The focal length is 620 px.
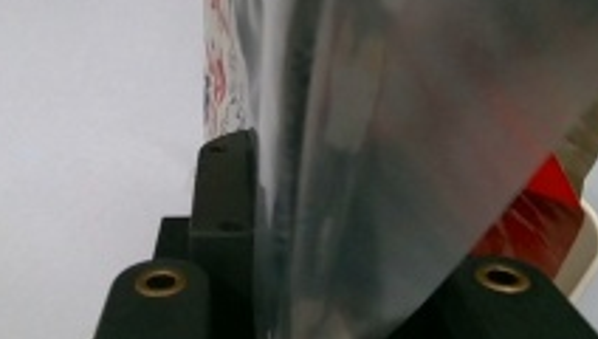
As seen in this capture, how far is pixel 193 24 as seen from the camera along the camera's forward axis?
46.4cm

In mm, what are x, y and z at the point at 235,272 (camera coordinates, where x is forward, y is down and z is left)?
(82, 14, 9)

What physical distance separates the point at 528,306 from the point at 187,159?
33.7 centimetres

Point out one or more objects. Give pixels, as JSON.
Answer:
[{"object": "film", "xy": [396, 55]}]

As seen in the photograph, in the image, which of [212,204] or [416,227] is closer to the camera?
[416,227]

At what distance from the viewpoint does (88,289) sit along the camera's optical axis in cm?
33.9

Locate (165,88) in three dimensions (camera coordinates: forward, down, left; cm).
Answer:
(42.6, -5.7, 9.5)

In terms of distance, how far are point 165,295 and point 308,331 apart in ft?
0.06

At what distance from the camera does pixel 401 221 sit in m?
0.07

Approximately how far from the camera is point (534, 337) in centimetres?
6.7

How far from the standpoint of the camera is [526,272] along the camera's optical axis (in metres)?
0.08

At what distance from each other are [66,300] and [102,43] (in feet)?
0.67

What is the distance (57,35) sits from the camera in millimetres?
451

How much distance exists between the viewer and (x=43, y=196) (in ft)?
1.22

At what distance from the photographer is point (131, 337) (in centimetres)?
6.4

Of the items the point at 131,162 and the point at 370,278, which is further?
the point at 131,162

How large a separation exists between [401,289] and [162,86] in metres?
0.38

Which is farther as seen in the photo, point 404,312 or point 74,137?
point 74,137
